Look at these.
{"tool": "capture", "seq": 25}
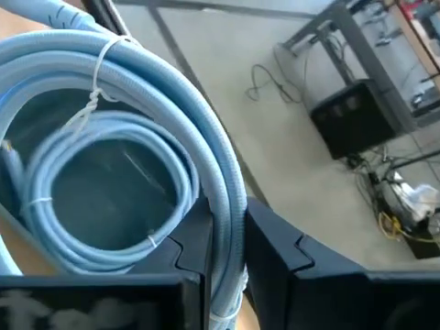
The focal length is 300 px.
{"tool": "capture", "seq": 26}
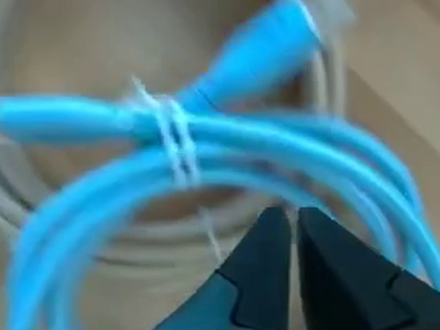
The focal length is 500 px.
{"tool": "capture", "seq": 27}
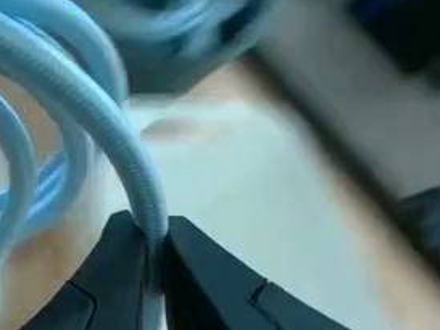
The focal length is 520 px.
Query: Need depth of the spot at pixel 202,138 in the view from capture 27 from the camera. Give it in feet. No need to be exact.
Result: 1
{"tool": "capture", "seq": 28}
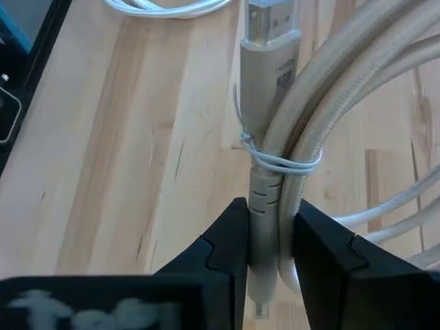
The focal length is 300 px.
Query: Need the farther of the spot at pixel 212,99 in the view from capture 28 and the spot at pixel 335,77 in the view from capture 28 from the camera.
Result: spot at pixel 212,99 in the view from capture 28
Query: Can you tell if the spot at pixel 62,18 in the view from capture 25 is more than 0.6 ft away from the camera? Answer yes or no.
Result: No.
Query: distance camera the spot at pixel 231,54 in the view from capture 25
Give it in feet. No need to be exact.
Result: 8
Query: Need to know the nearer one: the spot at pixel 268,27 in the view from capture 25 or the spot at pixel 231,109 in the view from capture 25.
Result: spot at pixel 231,109 in the view from capture 25
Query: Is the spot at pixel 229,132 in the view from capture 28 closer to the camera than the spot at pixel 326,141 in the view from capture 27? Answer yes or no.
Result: Yes.
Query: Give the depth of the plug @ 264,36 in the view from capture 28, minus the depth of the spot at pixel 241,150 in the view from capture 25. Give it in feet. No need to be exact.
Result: -6
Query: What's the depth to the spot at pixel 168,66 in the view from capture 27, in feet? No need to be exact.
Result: 1
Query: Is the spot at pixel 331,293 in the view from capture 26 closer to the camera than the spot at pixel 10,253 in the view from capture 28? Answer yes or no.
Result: Yes.
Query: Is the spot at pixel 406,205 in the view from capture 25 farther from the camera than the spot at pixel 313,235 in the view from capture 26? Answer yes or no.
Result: Yes.
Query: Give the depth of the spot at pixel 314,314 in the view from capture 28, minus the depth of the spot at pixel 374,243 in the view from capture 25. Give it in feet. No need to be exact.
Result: -9
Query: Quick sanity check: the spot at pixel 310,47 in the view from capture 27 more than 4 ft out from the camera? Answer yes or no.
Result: Yes.
